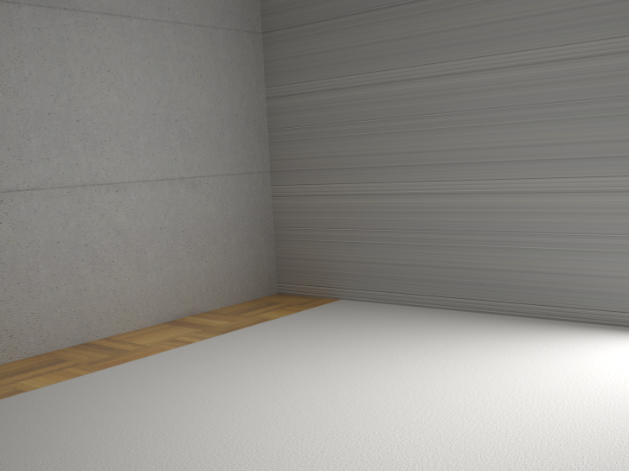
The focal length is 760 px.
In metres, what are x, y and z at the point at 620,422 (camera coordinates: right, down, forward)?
(1.30, 0.79, 3.32)

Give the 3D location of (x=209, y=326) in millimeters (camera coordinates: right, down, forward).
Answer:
(-769, 664, 5660)

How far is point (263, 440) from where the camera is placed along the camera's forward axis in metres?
3.33

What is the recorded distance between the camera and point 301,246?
6.61 metres

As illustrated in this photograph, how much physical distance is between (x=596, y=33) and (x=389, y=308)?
97.3 inches

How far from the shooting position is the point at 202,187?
613cm

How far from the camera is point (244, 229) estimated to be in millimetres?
6515

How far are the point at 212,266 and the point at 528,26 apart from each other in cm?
304

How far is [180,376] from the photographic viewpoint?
438 centimetres

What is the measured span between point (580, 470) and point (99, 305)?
141 inches

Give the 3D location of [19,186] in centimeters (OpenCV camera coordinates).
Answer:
(-191, -32, 492)

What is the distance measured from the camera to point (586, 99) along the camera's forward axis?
491 cm

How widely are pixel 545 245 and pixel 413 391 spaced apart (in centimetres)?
185

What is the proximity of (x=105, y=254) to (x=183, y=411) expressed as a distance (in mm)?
2020

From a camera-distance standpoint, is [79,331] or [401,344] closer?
[401,344]

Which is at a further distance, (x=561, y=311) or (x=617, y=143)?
(x=561, y=311)

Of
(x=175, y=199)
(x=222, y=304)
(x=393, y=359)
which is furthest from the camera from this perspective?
(x=222, y=304)

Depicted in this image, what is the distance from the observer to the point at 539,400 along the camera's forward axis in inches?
144

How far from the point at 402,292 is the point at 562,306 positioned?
127cm

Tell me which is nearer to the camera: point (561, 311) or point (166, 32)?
point (561, 311)

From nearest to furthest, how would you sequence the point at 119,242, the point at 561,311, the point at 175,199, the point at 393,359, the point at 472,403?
1. the point at 472,403
2. the point at 393,359
3. the point at 561,311
4. the point at 119,242
5. the point at 175,199

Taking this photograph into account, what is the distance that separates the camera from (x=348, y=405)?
3.72 m

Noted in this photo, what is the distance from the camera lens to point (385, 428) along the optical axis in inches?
134
